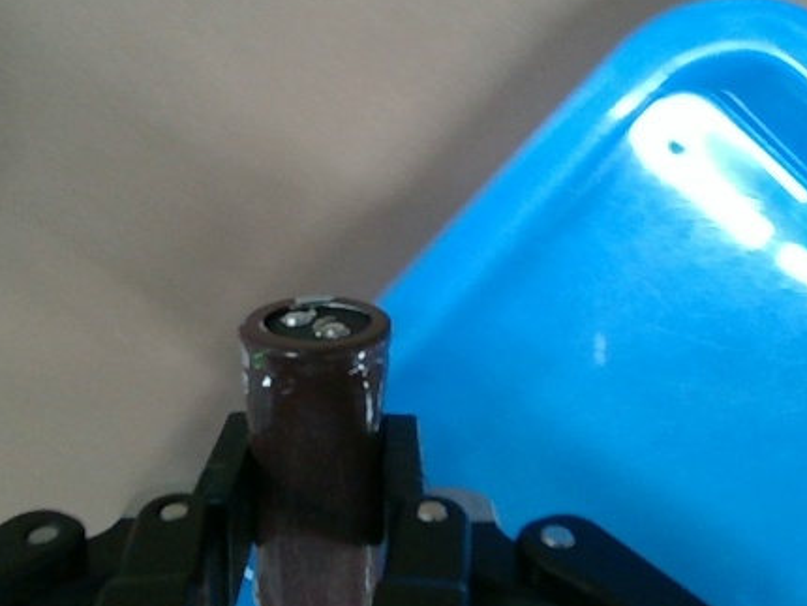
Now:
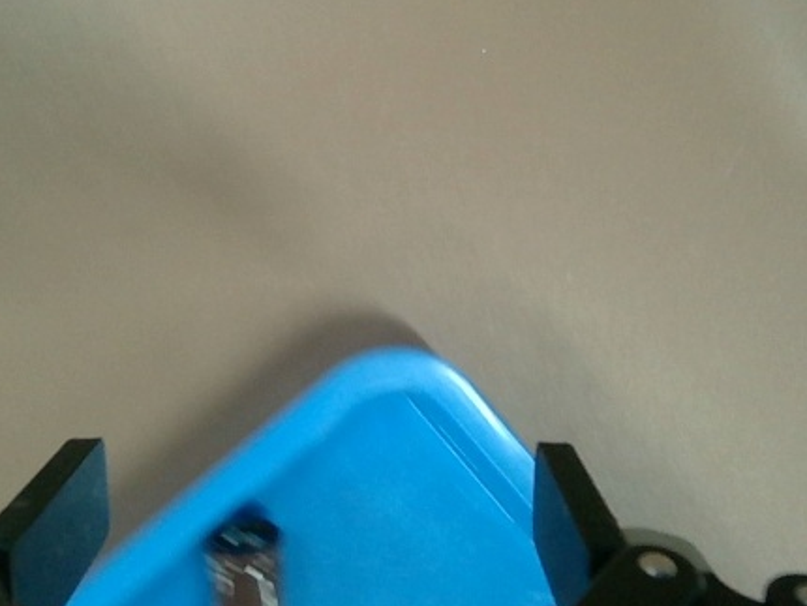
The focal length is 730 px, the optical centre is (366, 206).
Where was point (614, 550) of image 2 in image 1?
on the gripper
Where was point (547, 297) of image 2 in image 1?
out of view
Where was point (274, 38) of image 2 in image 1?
out of view
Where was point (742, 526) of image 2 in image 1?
out of view
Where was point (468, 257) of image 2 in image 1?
out of view
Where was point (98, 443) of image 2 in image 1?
on the gripper
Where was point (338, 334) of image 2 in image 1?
[604, 21]
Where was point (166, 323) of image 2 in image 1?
[362, 39]
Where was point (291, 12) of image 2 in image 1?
out of view
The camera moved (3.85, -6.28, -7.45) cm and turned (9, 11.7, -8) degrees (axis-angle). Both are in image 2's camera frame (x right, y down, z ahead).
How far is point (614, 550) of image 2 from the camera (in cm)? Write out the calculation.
Same point in image 1: it moves with the camera, so can't triangulate
Depth by eye: about 11.2 cm
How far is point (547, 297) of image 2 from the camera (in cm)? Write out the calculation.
Same point in image 1: out of view, so can't triangulate
Depth by eye: about 29.8 cm
